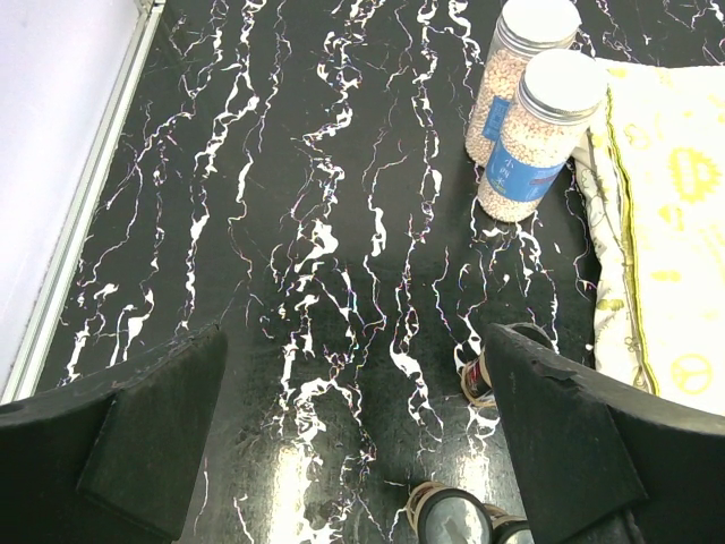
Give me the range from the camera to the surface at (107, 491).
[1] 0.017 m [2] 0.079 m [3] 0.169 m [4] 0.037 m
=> 2
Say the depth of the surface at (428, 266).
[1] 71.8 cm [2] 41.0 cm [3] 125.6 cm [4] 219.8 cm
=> 2
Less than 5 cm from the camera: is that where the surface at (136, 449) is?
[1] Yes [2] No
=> 2
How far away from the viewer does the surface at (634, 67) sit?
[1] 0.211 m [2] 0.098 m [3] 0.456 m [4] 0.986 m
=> 3
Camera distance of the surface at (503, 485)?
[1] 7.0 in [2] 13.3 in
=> 2
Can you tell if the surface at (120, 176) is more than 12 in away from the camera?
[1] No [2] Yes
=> 2
